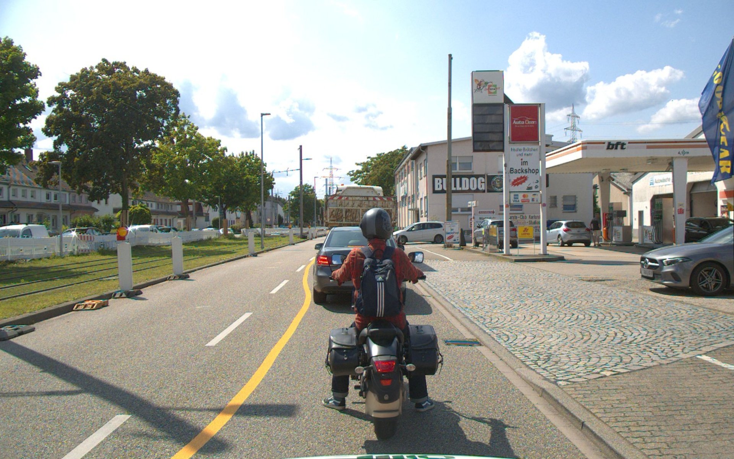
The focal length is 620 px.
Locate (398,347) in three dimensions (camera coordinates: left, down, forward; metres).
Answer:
(-0.18, 0.83, 4.42)

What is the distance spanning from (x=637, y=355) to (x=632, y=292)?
19.5 feet

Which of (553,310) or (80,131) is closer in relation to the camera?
(553,310)

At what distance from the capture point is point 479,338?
8.65 m

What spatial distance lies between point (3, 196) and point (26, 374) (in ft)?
200

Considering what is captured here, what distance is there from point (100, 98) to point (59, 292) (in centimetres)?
2604

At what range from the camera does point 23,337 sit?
30.5ft

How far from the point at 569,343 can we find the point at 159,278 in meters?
13.3

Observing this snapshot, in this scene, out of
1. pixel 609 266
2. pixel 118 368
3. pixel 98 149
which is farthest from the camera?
pixel 98 149

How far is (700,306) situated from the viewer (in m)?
10.3

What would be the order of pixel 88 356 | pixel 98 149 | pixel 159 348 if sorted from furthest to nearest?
pixel 98 149, pixel 159 348, pixel 88 356

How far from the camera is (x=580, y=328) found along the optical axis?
344 inches

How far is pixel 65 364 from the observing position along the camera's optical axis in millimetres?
7093

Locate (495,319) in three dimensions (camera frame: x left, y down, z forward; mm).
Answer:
(-1931, 1419, 9759)

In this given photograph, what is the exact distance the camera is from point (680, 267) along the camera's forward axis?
12.2m

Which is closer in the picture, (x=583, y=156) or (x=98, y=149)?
(x=583, y=156)

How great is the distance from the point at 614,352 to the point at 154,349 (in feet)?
18.7

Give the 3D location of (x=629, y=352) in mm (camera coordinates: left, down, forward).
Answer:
(-3004, 1416, 7223)

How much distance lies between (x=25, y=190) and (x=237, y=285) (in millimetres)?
56695

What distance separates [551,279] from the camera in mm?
15938

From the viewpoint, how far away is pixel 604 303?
10935 mm

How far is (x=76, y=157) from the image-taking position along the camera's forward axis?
39.9m

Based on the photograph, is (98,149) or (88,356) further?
(98,149)
